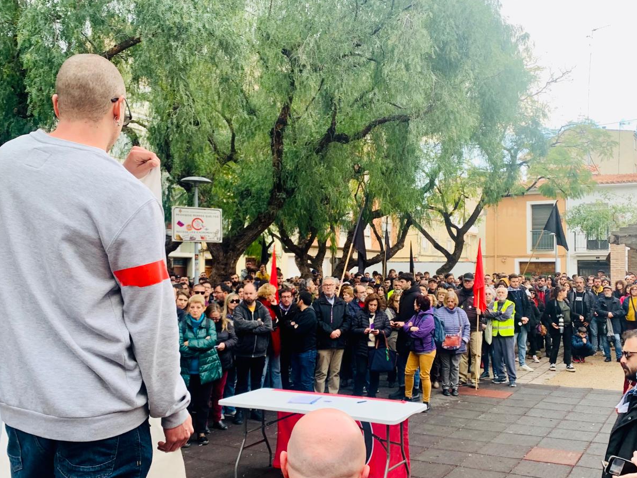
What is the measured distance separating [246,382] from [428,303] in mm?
2967

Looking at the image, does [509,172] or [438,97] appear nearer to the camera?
[438,97]

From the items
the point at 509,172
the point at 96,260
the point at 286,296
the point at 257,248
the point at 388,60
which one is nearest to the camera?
the point at 96,260

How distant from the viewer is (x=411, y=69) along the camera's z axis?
13.4 meters

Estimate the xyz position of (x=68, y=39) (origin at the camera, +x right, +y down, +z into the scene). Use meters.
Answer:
(-4.21, -3.37, 10.97)

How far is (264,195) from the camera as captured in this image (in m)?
16.7

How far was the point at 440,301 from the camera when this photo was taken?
10.9m

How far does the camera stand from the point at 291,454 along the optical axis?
1593 mm

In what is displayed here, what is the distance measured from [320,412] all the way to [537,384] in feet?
36.5

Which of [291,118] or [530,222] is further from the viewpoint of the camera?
[530,222]

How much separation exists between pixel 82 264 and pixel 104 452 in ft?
1.64

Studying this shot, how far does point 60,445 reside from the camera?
1.67m

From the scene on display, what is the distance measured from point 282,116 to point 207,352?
26.5ft

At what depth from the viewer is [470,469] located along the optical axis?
6334 millimetres

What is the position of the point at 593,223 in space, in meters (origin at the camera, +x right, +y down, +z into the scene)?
(15.08, -0.86, 34.19)

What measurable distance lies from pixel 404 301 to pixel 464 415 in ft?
6.90

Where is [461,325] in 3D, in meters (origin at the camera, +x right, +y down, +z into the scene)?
(2.40, 1.45, 10.47)

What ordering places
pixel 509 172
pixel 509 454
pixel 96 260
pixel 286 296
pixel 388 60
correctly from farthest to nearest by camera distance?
pixel 509 172 > pixel 388 60 > pixel 286 296 > pixel 509 454 > pixel 96 260

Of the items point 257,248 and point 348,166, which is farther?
point 257,248

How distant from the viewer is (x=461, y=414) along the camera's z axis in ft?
29.9

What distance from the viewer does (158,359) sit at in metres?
1.73

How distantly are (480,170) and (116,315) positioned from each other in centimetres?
2270

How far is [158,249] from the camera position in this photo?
175 centimetres
